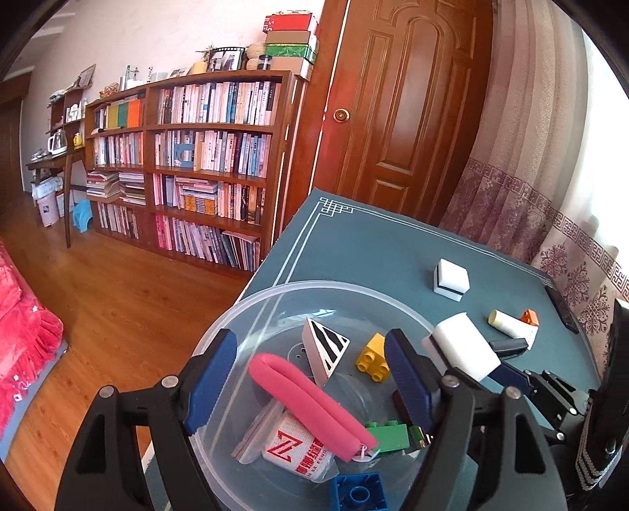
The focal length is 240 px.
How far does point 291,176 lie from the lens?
1.174 m

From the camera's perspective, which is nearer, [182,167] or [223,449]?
[223,449]

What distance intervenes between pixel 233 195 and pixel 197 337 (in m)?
0.709

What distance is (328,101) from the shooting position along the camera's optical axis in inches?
36.11

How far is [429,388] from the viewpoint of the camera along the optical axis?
69 millimetres

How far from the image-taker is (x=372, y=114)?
2.977 feet

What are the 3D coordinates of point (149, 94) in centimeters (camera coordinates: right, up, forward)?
(-85.7, 92.7, 81.4)

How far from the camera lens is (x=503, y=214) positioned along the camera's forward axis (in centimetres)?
54.6

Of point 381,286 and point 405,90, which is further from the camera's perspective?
point 405,90

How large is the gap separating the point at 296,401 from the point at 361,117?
1132 millimetres

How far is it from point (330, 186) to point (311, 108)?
40.6cm

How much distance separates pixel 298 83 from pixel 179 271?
3.935ft

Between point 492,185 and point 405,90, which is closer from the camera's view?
point 492,185

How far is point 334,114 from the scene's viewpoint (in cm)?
94.5

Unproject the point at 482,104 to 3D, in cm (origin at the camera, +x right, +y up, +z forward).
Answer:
(83.5, 79.5, 73.1)

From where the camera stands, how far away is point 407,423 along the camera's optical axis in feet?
0.499

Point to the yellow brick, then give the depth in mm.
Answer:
(372, 357), 180 mm

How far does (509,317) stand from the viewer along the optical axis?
0.255 m

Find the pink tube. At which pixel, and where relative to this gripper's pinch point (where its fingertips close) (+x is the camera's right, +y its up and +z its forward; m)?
[307, 393], offset (-0.002, -0.043, 0.006)

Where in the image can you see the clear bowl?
[252, 311]
